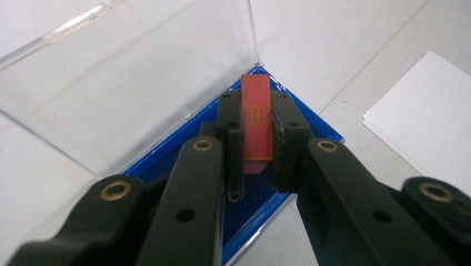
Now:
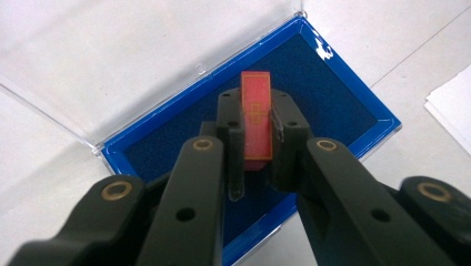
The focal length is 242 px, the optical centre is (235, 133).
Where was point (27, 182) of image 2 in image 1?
[50, 220]
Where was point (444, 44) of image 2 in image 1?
[370, 75]
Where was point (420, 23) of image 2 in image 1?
[351, 61]
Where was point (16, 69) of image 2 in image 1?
[36, 128]
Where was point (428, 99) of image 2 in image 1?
[364, 117]
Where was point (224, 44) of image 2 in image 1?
[203, 92]
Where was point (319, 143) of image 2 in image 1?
on the gripper
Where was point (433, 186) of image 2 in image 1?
on the gripper
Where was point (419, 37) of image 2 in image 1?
[351, 71]
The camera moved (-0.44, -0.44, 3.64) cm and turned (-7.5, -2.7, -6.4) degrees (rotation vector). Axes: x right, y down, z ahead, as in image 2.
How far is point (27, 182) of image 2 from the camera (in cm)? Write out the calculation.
Same point in image 1: (50, 220)
Lens distortion: small
Corrected for the turn = (50, 220) rotated by (7.5, 2.7, 6.4) degrees = (67, 165)
Shift in x = 67 − 27 = 40 px
Pixels from centre = 67 − 235 = -168 px
Depth = (focal length × move right − pixels from centre × move ahead) / shift = (242 × (-0.44) − (-168) × 3.64) / 40 = (-106.48 − (-611.52)) / 40 = 505.04 / 40 = 12.6 cm
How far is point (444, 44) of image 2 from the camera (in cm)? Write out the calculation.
Same point in image 1: (370, 75)
Lens distortion: small
Corrected for the turn = (370, 75) rotated by (7.5, 2.7, 6.4) degrees = (399, 55)
Shift in x = 399 − 444 = -45 px
Pixels from centre = 399 − 235 = 164 px
Depth = (focal length × move right − pixels from centre × move ahead) / shift = (242 × (-0.44) − 164 × 3.64) / (-45) = (-106.48 − 596.96) / (-45) = -703.44 / (-45) = 15.6 cm
